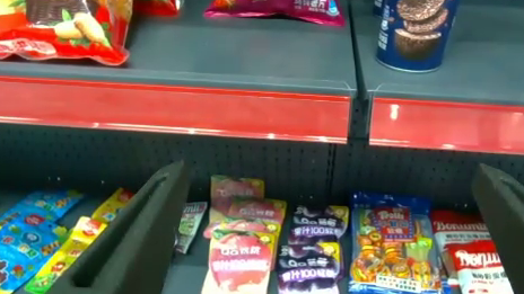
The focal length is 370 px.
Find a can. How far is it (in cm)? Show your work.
Position in the image: (420, 3)
Opposite edges: (382, 19), (450, 29)
Span in pixels = √((450 − 382)² + (29 − 19)²) = 69 px
Real span ≈ 6.1 cm
Distance from the camera = focal length × real span ÷ span in pixels = 370 × 6.1 ÷ 69 = 32.7 cm
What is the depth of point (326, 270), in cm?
64.8
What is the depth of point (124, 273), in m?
0.082
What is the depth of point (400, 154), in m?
0.709
